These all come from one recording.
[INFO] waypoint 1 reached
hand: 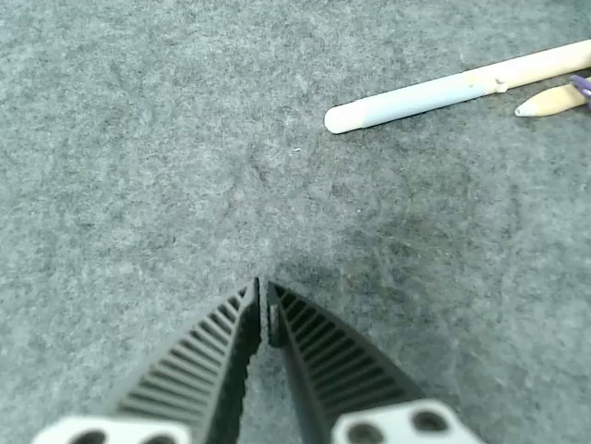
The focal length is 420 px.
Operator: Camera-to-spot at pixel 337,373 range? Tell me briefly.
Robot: About 8.9 centimeters from the camera.
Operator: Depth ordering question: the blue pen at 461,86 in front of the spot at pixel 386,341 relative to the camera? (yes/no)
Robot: No
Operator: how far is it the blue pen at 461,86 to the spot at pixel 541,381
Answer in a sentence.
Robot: It's about 12.3 centimeters.
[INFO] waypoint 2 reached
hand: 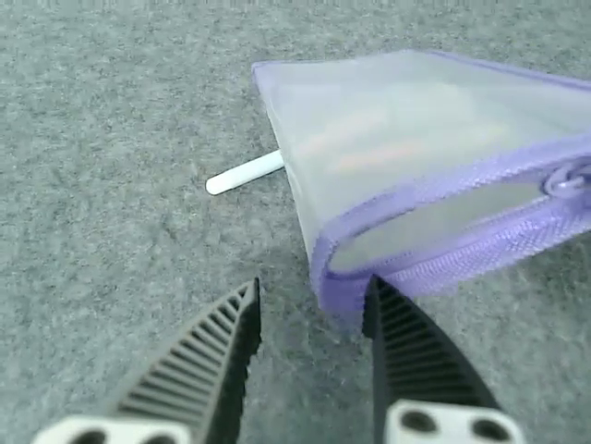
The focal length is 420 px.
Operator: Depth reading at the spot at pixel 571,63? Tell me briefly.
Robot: Roughly 36.1 centimeters from the viewpoint.
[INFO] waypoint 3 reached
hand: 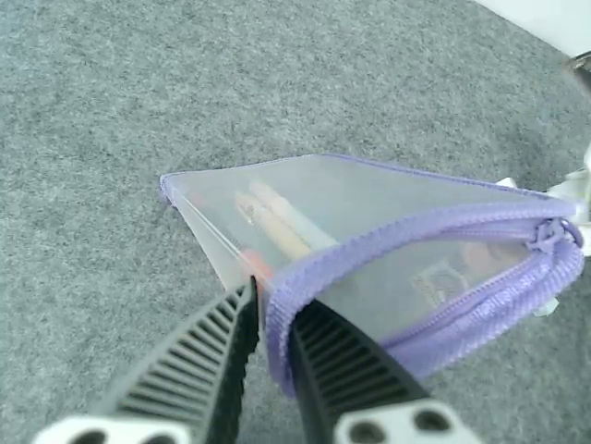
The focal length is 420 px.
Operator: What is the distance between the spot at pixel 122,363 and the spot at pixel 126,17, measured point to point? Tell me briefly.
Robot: About 25.4 centimeters apart.
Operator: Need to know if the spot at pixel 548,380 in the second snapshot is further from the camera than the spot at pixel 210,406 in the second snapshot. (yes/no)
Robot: Yes
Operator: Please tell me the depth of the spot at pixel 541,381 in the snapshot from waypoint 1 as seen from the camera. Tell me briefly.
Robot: Roughly 15.0 centimeters.
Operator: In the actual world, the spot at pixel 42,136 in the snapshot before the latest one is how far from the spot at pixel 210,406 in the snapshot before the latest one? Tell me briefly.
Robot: approx 27.2 centimeters
